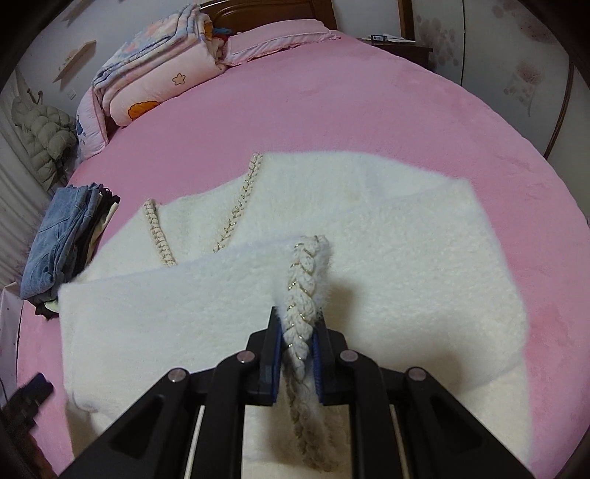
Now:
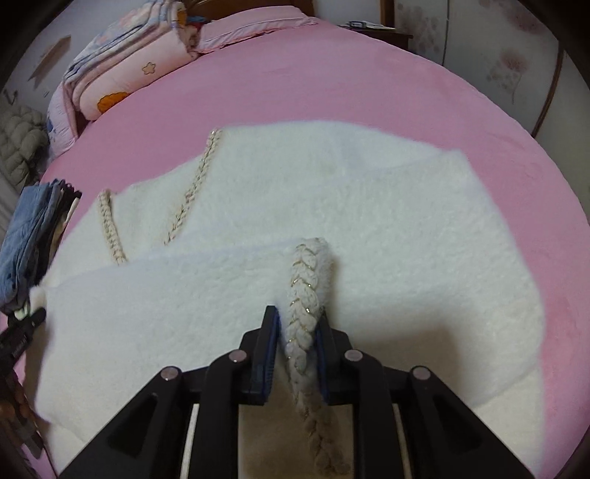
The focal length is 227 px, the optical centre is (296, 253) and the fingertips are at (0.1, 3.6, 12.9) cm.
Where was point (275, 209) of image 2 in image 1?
[311, 228]
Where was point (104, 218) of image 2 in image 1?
[152, 225]
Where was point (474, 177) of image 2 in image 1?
[475, 203]
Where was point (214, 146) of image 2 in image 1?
[256, 169]
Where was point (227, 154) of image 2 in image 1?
[268, 178]
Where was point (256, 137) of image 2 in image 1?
[294, 164]
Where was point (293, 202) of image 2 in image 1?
[326, 223]
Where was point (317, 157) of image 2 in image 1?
[345, 185]
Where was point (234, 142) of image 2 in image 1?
[274, 166]
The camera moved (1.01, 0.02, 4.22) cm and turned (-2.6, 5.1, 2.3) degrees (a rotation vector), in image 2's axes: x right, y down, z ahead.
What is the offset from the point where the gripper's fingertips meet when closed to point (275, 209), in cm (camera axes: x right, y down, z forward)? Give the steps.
Match in image 1: (311, 228)
Lens distortion: small
With the camera's turn undone = (311, 228) rotated by (2.6, -5.1, -2.3) degrees = (290, 217)
Disparity in x = 290 - 275 = 15 px
Pixels from centre = 290 - 296 = -6 px
Depth = (focal length * move right - pixels from centre * move ahead) / disparity = (227 * 1.01 - (-6) * 4.22) / 15 = (229.27 - (-25.32)) / 15 = 254.59 / 15 = 17.0 cm
Right of the camera = (x - centre x) * depth / focal length = (275 - 296) * 17.0 / 227 = -1.6 cm
Down from the camera = (y - centre y) * depth / focal length = (209 - 253) * 17.0 / 227 = -3.3 cm
From the fingertips = (right, down, depth) - fingertips = (-1.6, -3.3, 17.0) - (0.1, 3.6, 12.9) = (-1.7, -6.9, 4.1) cm
Between the fingers? no
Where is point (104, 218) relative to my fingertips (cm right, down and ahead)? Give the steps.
Match in image 1: (152, 225)
Lens distortion: too large to triangulate
Estimated depth ~ 19.8 cm
Right of the camera ~ -23.1 cm
Down from the camera ~ -4.2 cm
From the fingertips = (right, down, depth) - fingertips = (-23.1, -4.2, 19.8) - (0.1, 3.6, 12.9) = (-23.2, -7.8, 6.9) cm
Between the fingers? no
